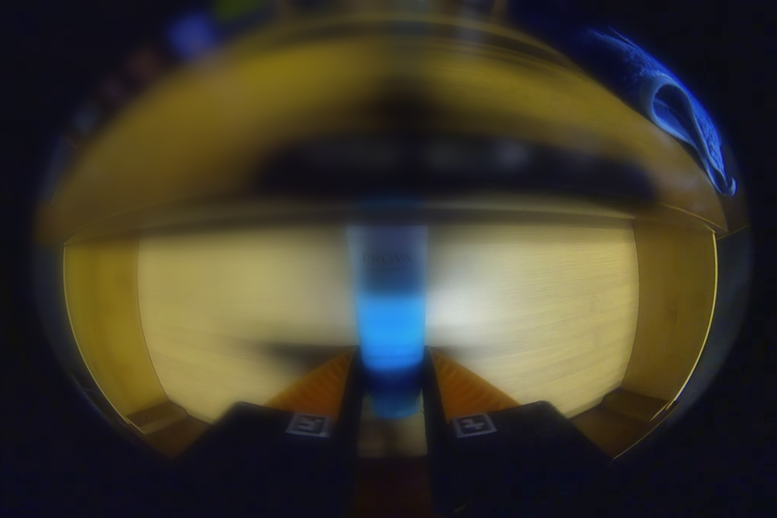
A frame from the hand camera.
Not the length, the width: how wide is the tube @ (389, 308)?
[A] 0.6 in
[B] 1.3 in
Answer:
[B] 1.3 in
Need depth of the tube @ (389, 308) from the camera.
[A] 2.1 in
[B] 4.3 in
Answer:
[B] 4.3 in
